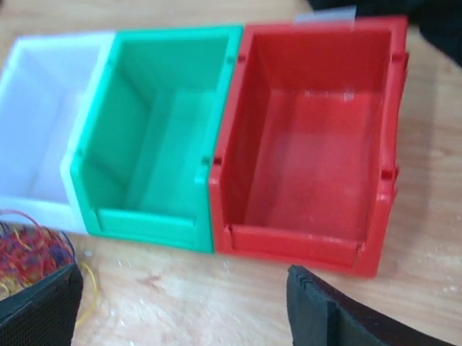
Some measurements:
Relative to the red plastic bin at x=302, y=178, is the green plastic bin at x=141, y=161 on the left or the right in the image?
left

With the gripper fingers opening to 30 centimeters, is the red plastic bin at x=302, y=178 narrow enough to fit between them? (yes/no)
Yes

